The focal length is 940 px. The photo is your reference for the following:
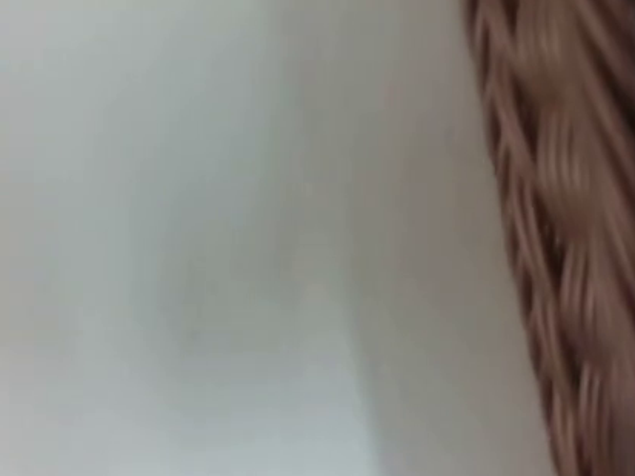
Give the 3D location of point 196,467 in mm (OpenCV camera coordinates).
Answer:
(-23, 44, 177)

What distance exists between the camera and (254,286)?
7.15 inches

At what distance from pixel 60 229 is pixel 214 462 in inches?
2.07

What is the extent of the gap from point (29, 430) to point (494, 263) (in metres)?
0.101

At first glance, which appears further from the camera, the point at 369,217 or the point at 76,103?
the point at 369,217

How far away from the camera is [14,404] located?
0.164 m

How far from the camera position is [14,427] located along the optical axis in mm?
164

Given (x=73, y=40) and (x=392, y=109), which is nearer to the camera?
(x=73, y=40)

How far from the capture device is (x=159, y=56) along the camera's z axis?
175mm

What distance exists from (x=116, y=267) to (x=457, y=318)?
0.240ft

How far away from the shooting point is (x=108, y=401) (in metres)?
0.171

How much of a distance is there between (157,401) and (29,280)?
0.032 metres

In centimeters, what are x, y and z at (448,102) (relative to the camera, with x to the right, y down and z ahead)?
(2.7, -2.8, 20.0)

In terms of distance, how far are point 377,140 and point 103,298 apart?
0.209ft

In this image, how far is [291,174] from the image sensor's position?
18.5 cm

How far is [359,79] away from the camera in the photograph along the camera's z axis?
0.628 feet

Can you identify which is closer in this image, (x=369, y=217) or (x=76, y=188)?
(x=76, y=188)

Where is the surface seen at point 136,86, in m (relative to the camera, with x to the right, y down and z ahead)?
(-0.033, -0.027, 0.174)

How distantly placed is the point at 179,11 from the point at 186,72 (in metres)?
0.011

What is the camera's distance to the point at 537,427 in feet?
0.678

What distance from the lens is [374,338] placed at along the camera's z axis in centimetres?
19.2
